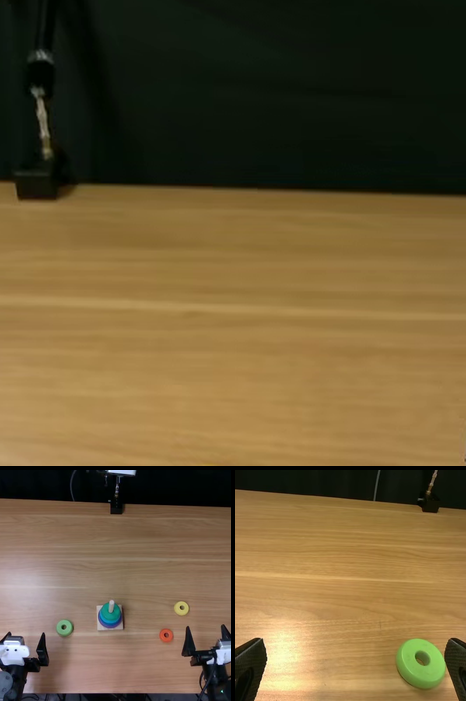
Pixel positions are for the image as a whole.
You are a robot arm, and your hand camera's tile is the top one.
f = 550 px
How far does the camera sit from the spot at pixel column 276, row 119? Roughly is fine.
0.70 metres.

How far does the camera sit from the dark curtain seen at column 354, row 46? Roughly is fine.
0.65 metres.

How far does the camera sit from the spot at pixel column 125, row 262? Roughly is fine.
0.50 metres.

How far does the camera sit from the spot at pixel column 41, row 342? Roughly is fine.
0.40 metres.

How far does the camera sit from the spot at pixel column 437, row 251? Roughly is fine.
0.53 metres.

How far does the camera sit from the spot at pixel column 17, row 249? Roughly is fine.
0.51 metres.

